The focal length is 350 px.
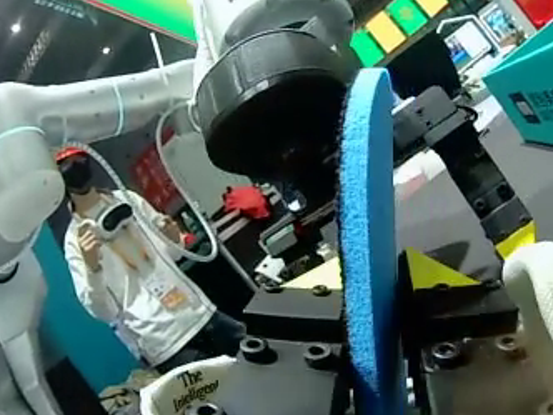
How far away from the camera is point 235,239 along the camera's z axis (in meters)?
2.230

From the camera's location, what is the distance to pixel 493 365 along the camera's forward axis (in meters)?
0.062

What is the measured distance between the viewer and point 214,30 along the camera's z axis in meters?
0.206

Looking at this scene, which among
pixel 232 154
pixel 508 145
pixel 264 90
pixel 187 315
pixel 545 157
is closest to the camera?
pixel 264 90

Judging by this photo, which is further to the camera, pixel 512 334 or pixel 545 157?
pixel 545 157

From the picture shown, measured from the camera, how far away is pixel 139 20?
5.414 metres

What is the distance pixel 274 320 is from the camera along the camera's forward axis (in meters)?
0.087

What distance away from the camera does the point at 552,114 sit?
321 millimetres

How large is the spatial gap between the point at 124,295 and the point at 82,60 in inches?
232.31

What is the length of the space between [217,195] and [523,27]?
6.682 meters

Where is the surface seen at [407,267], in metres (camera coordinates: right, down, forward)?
(0.038, 0.019, 0.100)

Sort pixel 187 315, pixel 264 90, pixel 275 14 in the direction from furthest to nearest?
1. pixel 187 315
2. pixel 275 14
3. pixel 264 90

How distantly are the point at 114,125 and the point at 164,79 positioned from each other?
0.133 meters

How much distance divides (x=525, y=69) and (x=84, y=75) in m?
7.180

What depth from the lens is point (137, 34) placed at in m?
5.662

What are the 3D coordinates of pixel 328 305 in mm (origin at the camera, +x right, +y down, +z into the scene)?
(12, 25, 88)

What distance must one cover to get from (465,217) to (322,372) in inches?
18.31

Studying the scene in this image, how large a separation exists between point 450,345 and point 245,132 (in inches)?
4.21

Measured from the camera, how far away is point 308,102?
134 mm

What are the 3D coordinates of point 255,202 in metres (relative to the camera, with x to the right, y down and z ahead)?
(-0.147, -0.032, 2.490)

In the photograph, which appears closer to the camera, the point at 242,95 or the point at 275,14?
the point at 242,95

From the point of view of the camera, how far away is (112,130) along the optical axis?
0.567m

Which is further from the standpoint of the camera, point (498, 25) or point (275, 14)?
point (498, 25)
